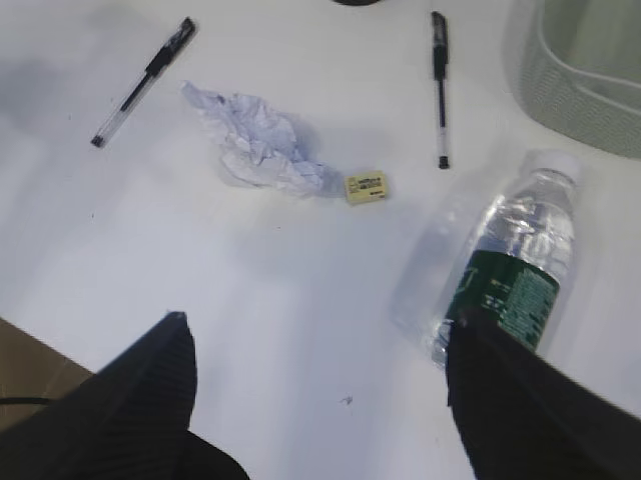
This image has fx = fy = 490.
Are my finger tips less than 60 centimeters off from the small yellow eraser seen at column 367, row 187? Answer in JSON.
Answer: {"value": true}
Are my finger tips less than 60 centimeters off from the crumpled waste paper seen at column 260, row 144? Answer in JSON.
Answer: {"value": true}
